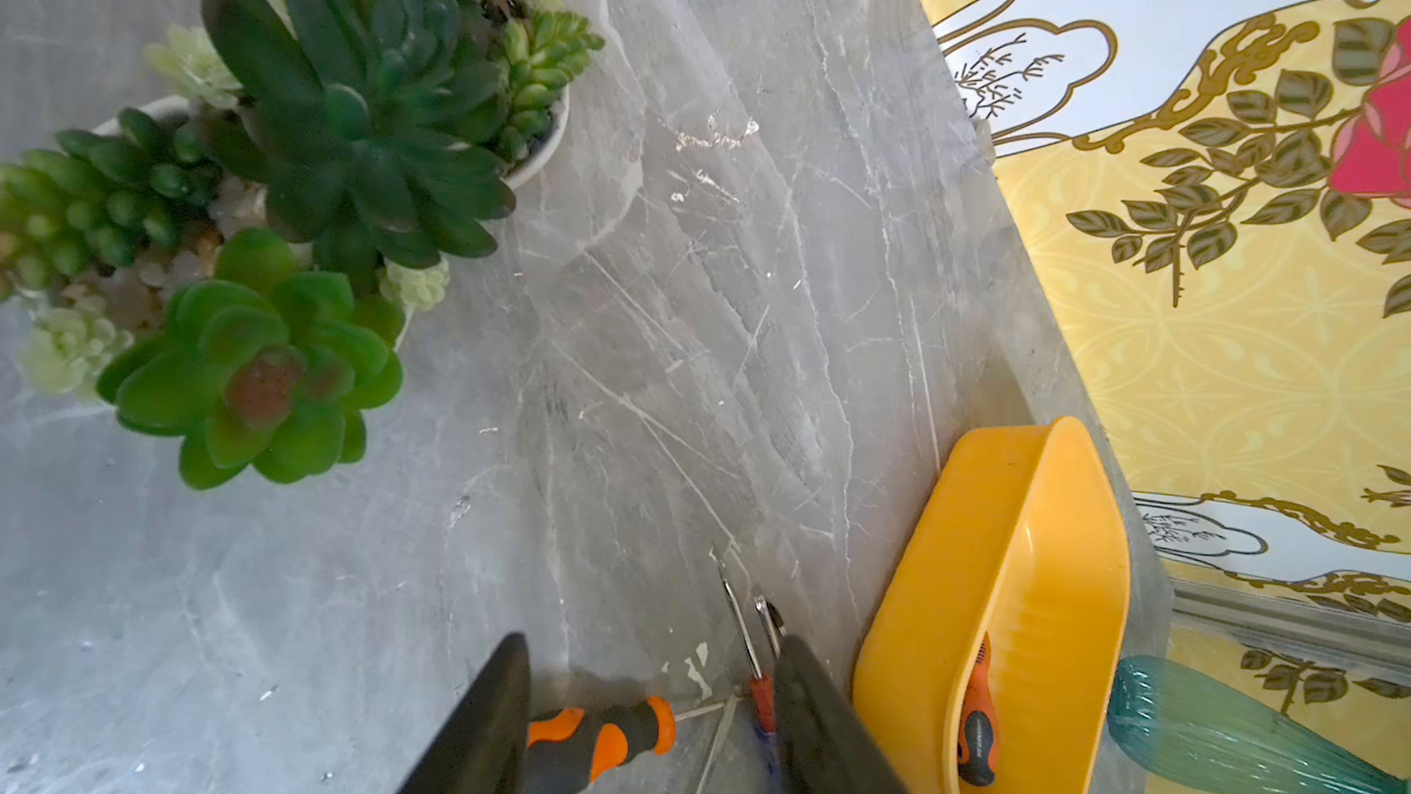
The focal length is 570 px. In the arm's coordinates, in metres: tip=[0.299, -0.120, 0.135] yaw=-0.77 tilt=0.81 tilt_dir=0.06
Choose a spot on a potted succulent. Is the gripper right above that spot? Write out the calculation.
Potted succulent: pixel (317, 157)
Going straight down, the gripper lands at: (429, 526)
Gap right in the picture: about -0.047 m
Gap up in the picture: about 0.091 m
Picture right, in the arm's axes = (cos(yaw), sin(yaw)) = (cos(-0.77), sin(-0.77)) = (0.718, -0.696)
Picture up, in the arm's axes = (-sin(yaw), cos(yaw)) = (0.696, 0.718)
Move = gap right * picture right + gap up * picture up = -0.047 * (0.718, -0.696) + 0.091 * (0.696, 0.718) = (0.030, 0.098) m
Goal = tip + move = (0.299, -0.120) + (0.030, 0.098) = (0.329, -0.022) m
Length of the move = sqrt(0.030^2 + 0.098^2) = 0.102 m
Lined up (within 0.02 m)? 0.102 >= 0.02, so no
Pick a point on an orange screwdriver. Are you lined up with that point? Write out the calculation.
Orange screwdriver: pixel (591, 740)
Going straight down, the gripper lands at: (429, 526)
Gap right in the picture: about 0.053 m
Gap up in the picture: about -0.075 m
Picture right, in the arm's axes = (cos(yaw), sin(yaw)) = (cos(-0.77), sin(-0.77)) = (0.718, -0.696)
Picture up, in the arm's axes = (-sin(yaw), cos(yaw)) = (0.696, 0.718)
Move = gap right * picture right + gap up * picture up = 0.053 * (0.718, -0.696) + (-0.075) * (0.696, 0.718) = (-0.014, -0.091) m
Goal = tip + move = (0.299, -0.120) + (-0.014, -0.091) = (0.285, -0.211) m
Length of the move = sqrt((-0.014)^2 + (-0.091)^2) = 0.092 m
Lined up (within 0.02 m)? 0.092 >= 0.02, so no
